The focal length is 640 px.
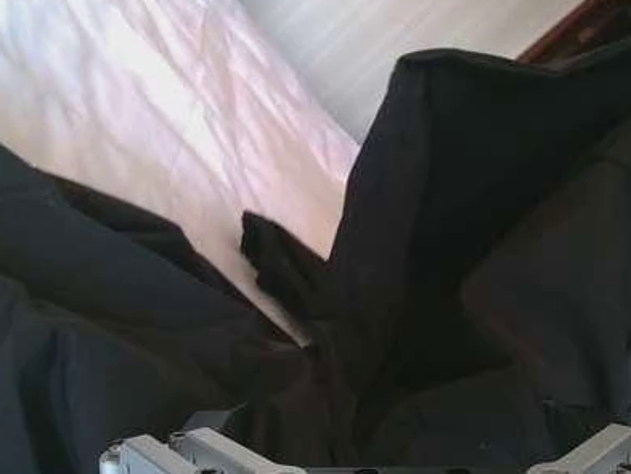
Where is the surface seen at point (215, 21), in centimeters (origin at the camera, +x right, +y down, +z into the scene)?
(-19.4, -42.5, 129.1)

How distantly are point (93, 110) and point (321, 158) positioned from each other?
2.356 ft

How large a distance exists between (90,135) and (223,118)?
0.308m

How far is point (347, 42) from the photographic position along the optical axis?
3.682m

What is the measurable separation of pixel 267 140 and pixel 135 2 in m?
0.252

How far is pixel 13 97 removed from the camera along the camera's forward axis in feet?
1.585

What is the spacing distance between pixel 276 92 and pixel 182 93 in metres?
0.575

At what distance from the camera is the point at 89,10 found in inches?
27.43

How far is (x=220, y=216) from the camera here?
0.641 metres

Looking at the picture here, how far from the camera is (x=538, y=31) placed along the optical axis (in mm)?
3769

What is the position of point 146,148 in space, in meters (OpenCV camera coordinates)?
(-0.155, -0.081, 0.607)

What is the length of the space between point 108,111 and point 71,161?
4.82 inches

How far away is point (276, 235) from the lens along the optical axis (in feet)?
2.062

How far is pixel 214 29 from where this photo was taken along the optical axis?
4.004 feet

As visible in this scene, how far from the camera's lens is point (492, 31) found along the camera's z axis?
3738 millimetres

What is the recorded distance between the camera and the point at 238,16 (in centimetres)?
154.4

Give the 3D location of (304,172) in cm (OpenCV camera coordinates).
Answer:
(-1.6, -9.9, 99.6)
